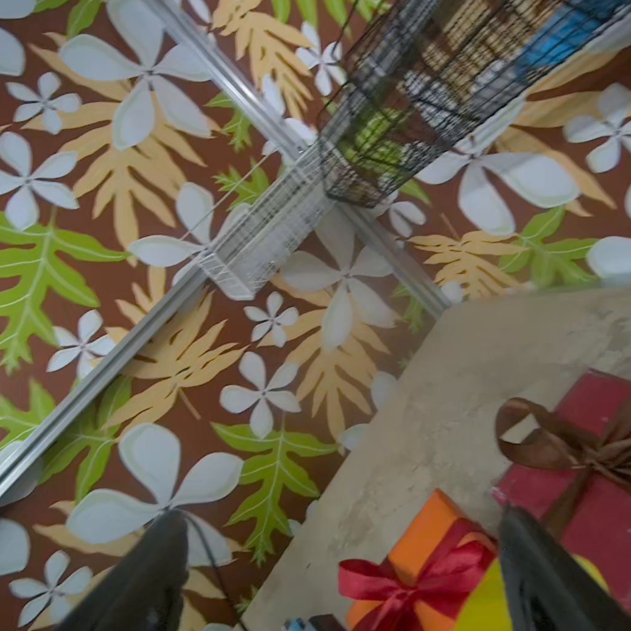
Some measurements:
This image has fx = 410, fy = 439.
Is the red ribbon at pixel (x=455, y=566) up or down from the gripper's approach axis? down
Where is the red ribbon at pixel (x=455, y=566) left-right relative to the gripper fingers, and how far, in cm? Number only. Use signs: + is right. 8.1
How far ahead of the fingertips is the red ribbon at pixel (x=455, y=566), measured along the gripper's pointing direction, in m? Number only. 0.122
